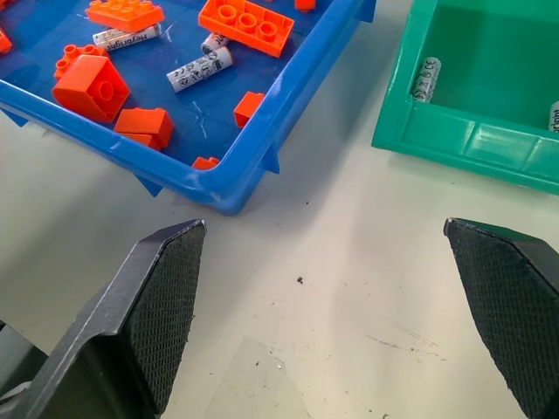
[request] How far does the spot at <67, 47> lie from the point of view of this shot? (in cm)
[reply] 26.0cm
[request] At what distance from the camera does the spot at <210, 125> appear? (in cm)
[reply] 23.6cm
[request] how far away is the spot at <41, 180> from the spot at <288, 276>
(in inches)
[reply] 7.3in
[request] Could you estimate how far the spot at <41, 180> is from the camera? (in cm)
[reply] 23.9cm
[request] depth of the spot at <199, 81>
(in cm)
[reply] 25.0cm
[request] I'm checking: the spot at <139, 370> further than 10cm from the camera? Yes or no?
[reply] no
